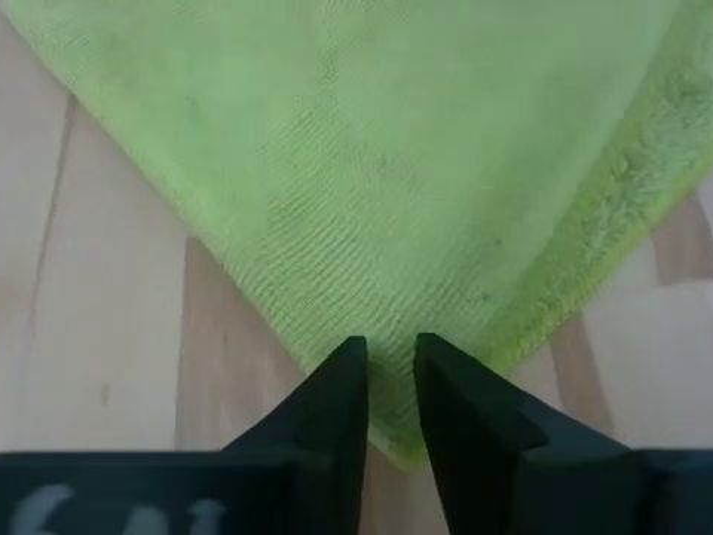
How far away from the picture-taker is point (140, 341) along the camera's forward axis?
0.122 meters

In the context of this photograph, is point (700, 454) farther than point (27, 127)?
No

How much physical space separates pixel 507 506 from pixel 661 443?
0.065 metres

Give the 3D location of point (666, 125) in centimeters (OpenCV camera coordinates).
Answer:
(8.0, -3.7, 12.6)

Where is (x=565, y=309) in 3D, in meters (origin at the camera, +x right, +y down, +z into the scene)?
(0.049, 0.010, 0.114)

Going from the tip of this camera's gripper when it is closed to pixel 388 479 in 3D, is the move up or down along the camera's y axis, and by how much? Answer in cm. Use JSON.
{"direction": "down", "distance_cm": 2.6}

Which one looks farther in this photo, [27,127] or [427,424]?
[27,127]

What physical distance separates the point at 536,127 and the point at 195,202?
3.70 inches

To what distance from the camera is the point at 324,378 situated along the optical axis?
81mm

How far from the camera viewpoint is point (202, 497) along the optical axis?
0.035 meters

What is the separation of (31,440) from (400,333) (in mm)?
95

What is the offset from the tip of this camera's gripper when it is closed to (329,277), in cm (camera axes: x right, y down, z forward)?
(-1.4, -1.8, 0.9)

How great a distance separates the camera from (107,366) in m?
0.121

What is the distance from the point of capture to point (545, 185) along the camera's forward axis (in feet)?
0.403

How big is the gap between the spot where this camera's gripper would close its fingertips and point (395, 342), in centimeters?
0.4

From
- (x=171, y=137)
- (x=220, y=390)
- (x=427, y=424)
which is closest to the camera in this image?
(x=427, y=424)

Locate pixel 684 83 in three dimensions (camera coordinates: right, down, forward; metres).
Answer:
(0.087, -0.049, 0.130)

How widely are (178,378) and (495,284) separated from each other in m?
0.081

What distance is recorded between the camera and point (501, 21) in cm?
14.1

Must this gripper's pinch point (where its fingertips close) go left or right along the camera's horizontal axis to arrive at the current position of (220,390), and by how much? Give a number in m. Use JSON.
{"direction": "left", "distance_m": 0.040}

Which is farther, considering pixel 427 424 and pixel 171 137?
pixel 171 137

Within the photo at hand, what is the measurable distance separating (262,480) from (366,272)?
85 millimetres

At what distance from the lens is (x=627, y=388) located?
0.356 feet

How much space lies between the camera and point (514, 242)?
11.9 centimetres

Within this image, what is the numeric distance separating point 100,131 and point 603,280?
15.1 cm

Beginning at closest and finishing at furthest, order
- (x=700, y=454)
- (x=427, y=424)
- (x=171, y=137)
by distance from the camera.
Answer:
(x=700, y=454)
(x=427, y=424)
(x=171, y=137)

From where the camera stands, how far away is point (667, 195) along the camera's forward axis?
0.121 meters
